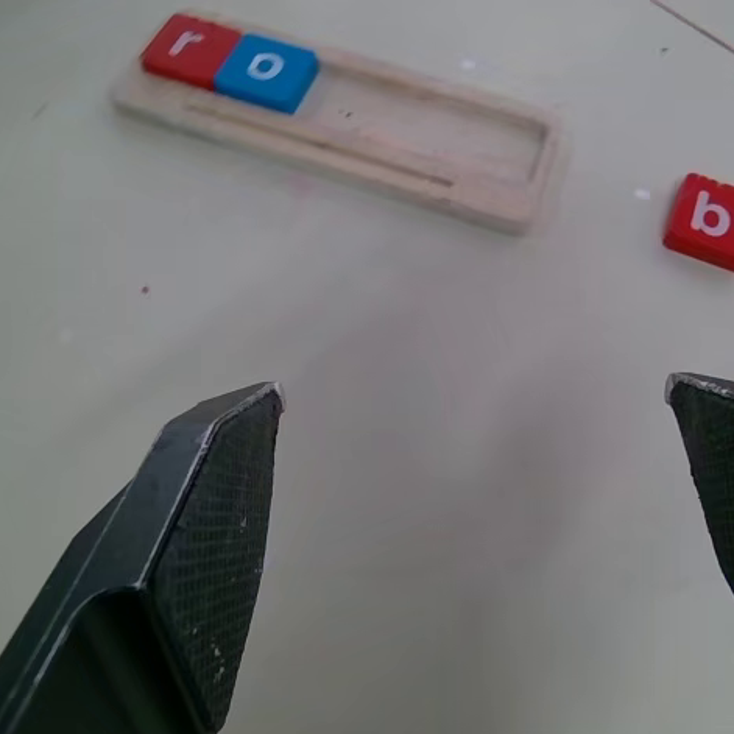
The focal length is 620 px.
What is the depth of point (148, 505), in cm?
6.3
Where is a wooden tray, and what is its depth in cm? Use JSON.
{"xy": [465, 151], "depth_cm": 24.3}
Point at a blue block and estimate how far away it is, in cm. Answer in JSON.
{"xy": [271, 74], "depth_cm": 24.1}
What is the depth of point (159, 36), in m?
0.24
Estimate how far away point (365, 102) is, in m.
0.25
